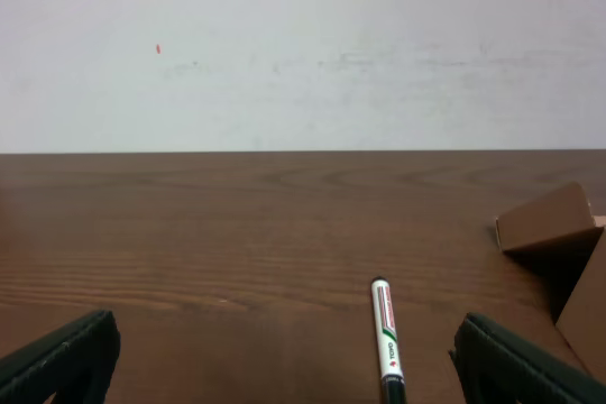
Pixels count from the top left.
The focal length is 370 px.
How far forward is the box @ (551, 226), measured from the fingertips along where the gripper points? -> About 19.2 centimetres
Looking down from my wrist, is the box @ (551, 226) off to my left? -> No
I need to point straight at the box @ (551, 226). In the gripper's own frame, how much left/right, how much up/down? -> 22.5 centimetres right / 7.8 centimetres down
